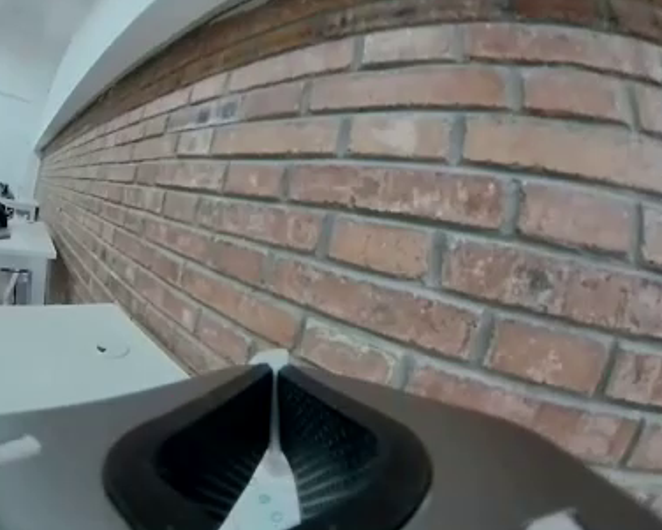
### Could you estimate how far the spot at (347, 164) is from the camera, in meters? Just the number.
0.272

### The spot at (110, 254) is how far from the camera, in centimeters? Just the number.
54.0

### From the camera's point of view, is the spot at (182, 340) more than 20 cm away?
yes

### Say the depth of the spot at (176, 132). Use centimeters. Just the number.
41.9

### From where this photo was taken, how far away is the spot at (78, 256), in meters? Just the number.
0.694

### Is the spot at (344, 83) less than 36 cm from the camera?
yes

